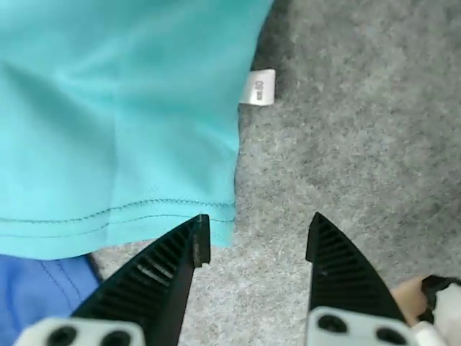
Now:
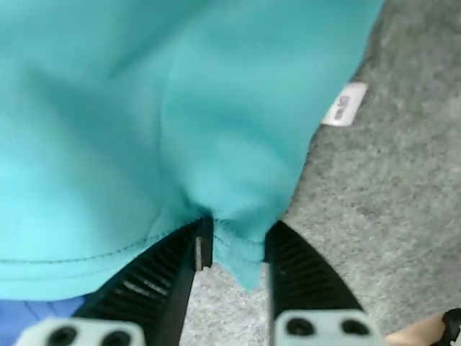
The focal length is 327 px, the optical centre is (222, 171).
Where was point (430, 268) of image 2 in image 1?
[389, 234]
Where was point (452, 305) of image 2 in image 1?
[422, 271]
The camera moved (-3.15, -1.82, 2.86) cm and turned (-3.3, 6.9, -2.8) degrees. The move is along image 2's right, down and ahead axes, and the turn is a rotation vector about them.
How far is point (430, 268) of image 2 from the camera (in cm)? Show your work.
Same point in image 1: (389, 234)
Lens distortion: small
Corrected for the turn = (389, 234) rotated by (3.3, -6.9, 2.8) degrees = (338, 219)
Disparity in x = 338 − 430 = -92 px
Pixels from centre = 338 − 222 = 116 px
Depth = (focal length × move right − pixels from centre × move ahead) ÷ disparity = (327 × (-3.15) − 116 × 2.86) ÷ (-92) = (-1030.05 − 331.76) ÷ (-92) = -1361.81 ÷ (-92) = 14.8 cm
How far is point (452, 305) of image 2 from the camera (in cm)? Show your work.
Same point in image 1: (422, 271)
Lens distortion: small
Corrected for the turn = (422, 271) rotated by (3.3, -6.9, 2.8) degrees = (365, 253)
Disparity in x = 365 − 452 = -87 px
Pixels from centre = 365 − 222 = 143 px
Depth = (focal length × move right − pixels from centre × move ahead) ÷ disparity = (327 × (-3.15) − 143 × 2.86) ÷ (-87) = (-1030.05 − 408.98) ÷ (-87) = -1439.03 ÷ (-87) = 16.5 cm
